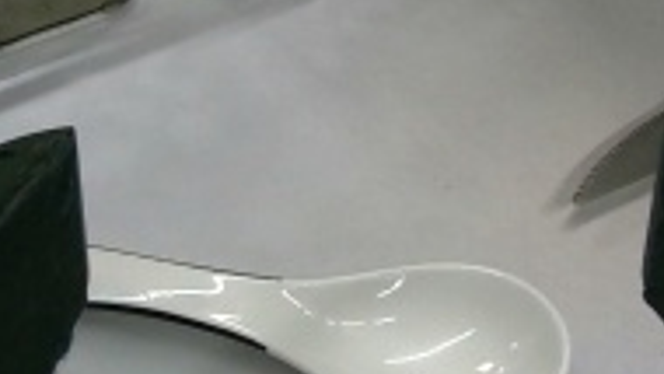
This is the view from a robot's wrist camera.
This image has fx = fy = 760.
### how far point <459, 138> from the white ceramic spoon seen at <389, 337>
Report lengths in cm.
7.5 centimetres

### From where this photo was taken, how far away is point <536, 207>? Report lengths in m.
0.229 metres

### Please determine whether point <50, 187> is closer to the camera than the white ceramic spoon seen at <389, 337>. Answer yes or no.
yes

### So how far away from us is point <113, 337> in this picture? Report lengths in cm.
18.1 centimetres

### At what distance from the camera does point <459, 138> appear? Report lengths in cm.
24.1 centimetres

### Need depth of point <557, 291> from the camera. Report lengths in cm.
21.3 centimetres

